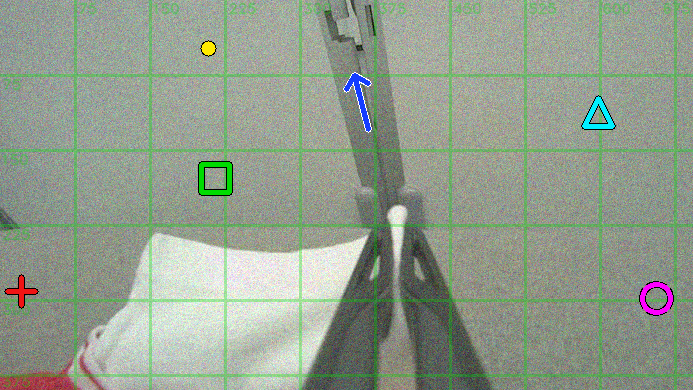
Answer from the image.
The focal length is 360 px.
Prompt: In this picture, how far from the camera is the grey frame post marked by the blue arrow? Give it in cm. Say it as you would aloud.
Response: Fifty-one centimetres

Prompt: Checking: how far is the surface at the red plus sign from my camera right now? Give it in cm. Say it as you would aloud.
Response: Thirty-seven centimetres

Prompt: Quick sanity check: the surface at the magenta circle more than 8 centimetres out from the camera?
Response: Yes

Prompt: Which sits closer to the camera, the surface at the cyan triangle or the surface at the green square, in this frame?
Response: The surface at the cyan triangle

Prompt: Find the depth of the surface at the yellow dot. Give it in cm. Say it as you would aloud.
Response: Fifty-five centimetres

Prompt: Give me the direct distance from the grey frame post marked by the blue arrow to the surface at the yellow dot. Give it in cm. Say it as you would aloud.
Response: Twenty-two centimetres

